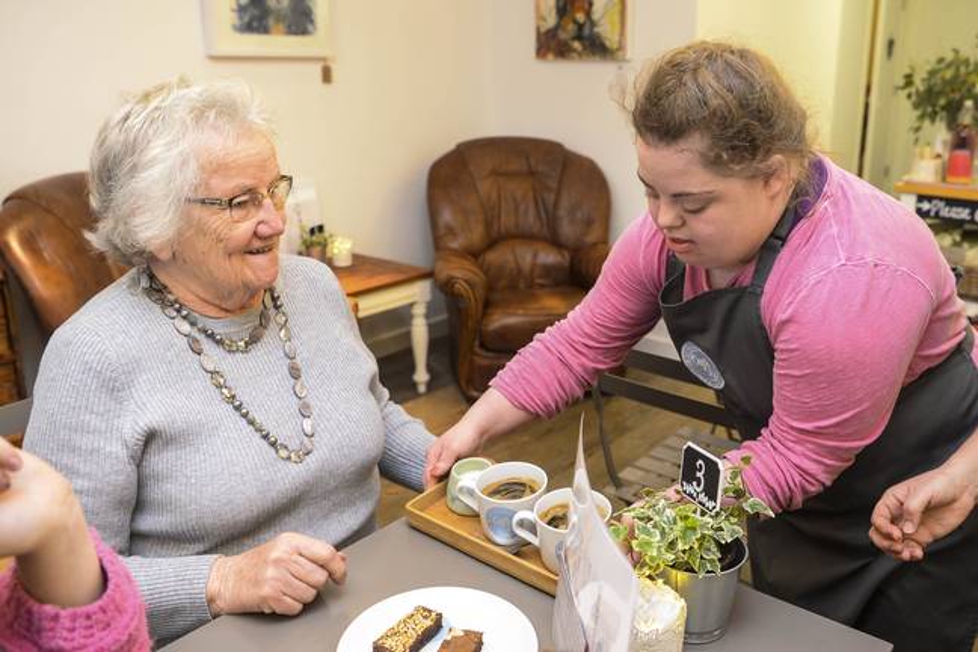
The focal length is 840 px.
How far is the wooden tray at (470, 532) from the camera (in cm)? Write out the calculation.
Edge pixels: (407, 503), (556, 577)
Real size ≈ 23.9 cm
Apparent size = √((556 − 407)² + (577 − 503)²) = 166 px
Depth = focal length × real size ÷ apparent size = 840 × 23.9 ÷ 166 = 120.9 cm
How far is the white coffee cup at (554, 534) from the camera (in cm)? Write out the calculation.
Edge pixels: (607, 499), (543, 565)
Real size ≈ 12.5 cm
Apparent size = √((607 − 543)² + (565 − 499)²) = 92 px
Depth = focal length × real size ÷ apparent size = 840 × 12.5 ÷ 92 = 114.1 cm
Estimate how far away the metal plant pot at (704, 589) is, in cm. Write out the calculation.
Edge pixels: (661, 576), (747, 546)
Real size ≈ 10.6 cm
Apparent size = √((747 − 661)² + (576 − 546)²) = 91 px
Depth = focal length × real size ÷ apparent size = 840 × 10.6 ÷ 91 = 97.8 cm
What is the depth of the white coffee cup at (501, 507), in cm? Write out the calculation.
Edge pixels: (532, 463), (493, 543)
Real size ≈ 12.7 cm
Apparent size = √((532 − 493)² + (543 − 463)²) = 89 px
Depth = focal length × real size ÷ apparent size = 840 × 12.7 ÷ 89 = 119.9 cm
